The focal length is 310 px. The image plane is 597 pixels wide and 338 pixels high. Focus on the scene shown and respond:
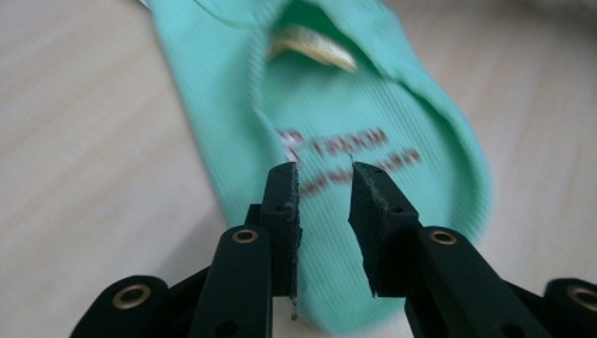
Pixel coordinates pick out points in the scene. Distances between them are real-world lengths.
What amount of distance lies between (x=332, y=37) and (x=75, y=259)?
172mm

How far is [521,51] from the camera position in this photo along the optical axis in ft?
0.693

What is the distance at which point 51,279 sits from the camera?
127 mm

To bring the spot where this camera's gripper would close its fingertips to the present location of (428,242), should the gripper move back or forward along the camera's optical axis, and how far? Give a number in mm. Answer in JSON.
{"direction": "back", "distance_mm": 47}

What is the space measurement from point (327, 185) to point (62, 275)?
0.403 ft

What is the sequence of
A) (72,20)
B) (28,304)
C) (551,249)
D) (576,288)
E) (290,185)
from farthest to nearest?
(72,20) → (551,249) → (28,304) → (290,185) → (576,288)

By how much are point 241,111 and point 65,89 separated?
9.3 cm

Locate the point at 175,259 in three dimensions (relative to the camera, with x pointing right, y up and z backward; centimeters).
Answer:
(-5.5, -4.0, -13.5)

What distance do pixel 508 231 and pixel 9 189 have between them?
243 millimetres

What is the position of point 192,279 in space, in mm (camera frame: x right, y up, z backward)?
(-24, -25, -68)

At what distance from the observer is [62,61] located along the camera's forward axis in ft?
0.545

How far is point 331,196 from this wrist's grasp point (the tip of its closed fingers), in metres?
0.040

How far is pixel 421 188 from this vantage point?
6.36 inches

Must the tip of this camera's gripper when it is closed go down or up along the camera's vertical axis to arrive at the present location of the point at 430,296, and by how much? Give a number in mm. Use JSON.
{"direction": "down", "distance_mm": 19}

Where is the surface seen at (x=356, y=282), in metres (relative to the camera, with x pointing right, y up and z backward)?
(0.024, -0.046, -0.123)

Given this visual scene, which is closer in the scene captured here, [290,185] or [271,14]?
[290,185]

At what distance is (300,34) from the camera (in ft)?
0.571

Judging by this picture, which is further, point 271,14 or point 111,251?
point 271,14

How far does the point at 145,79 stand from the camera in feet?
0.550

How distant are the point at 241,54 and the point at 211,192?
8.6 cm

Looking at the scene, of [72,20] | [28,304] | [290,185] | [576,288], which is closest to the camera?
[576,288]

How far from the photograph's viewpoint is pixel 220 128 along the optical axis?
0.161 meters

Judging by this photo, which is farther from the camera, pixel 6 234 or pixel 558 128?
pixel 558 128

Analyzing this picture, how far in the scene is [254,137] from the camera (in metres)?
0.160

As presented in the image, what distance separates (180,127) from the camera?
0.523 ft

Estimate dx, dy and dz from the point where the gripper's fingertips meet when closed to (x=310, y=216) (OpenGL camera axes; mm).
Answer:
(-4, -15, -31)

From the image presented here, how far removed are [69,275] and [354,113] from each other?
0.514ft
